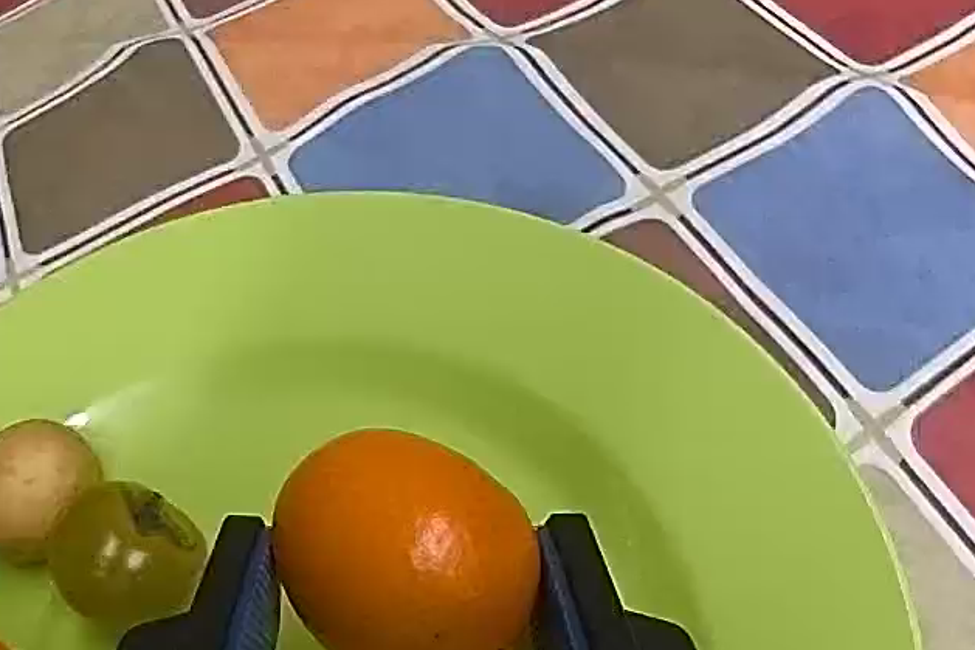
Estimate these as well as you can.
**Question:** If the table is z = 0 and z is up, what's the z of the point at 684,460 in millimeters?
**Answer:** 16 mm

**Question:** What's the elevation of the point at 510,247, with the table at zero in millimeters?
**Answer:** 20 mm

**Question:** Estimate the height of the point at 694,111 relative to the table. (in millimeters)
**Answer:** 0 mm

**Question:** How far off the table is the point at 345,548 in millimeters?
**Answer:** 65 mm

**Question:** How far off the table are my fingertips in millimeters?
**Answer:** 45 mm

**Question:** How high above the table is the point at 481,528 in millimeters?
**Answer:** 63 mm

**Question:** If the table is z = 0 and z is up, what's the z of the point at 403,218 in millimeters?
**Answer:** 20 mm

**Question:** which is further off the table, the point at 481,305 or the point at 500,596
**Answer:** the point at 500,596

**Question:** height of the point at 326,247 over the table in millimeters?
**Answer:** 18 mm

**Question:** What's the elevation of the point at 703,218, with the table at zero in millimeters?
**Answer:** 0 mm

